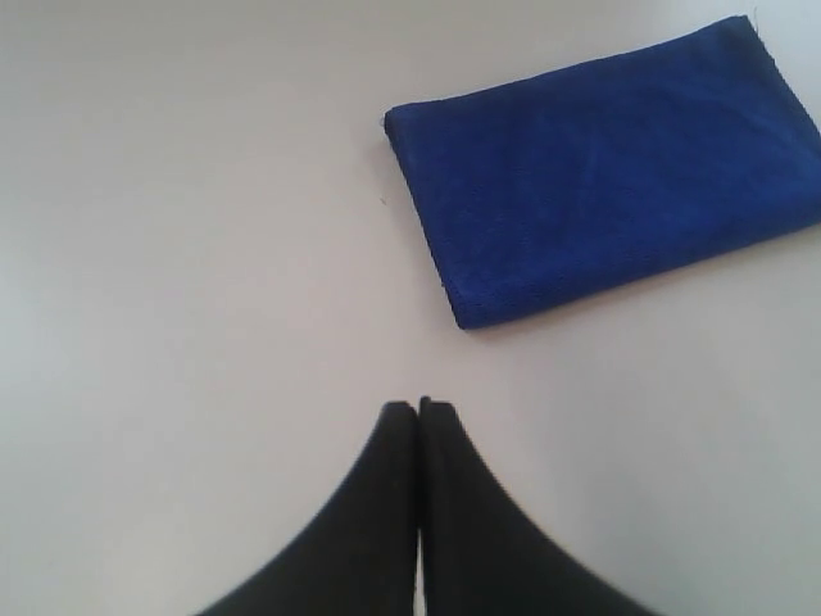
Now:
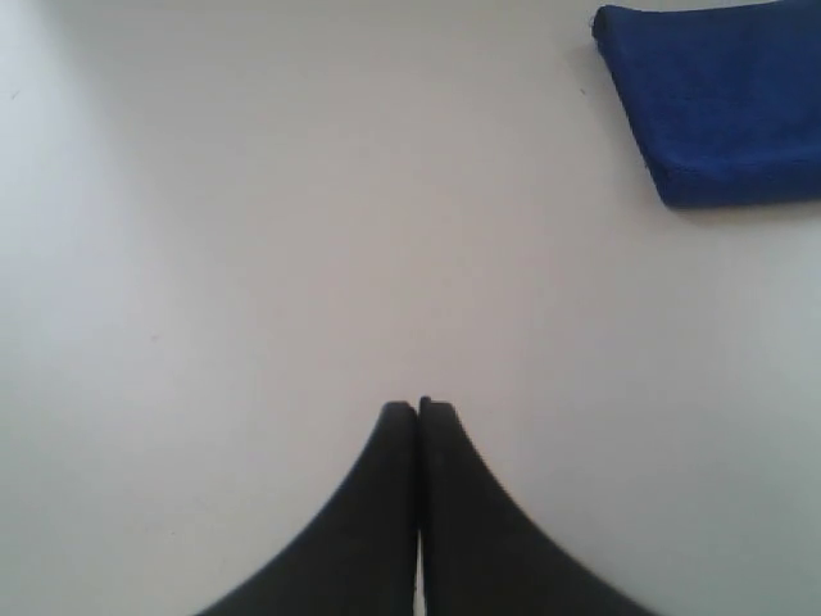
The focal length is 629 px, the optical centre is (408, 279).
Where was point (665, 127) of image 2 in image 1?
[452, 251]
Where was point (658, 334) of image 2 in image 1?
hidden
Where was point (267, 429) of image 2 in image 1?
out of view
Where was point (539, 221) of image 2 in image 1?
[364, 363]
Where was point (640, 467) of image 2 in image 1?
hidden
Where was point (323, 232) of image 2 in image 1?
[183, 416]
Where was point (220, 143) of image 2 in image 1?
[58, 325]
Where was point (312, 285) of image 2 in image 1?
[185, 479]
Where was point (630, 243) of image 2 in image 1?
[437, 372]
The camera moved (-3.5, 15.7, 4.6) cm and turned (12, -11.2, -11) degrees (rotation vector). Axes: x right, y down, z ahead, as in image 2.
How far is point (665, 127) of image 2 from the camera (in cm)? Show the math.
In image 1: (452, 251)
Lens distortion: small
Without the rotation = (452, 251) rotated by (-12, 11.2, 11) degrees = (572, 406)
Disparity in y = 406 - 127 = 279 px
Pixels from centre = 406 - 279 = 127 px
Depth = (focal length × move down - pixels from centre × move ahead) / disparity = (629 × 15.7 - 127 × 4.6) / 279 = (9875.3 - 584.2) / 279 = 9291.1 / 279 = 33.3 cm
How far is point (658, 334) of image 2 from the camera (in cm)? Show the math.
In image 1: hidden, so can't triangulate
Depth ≈ 26.3 cm
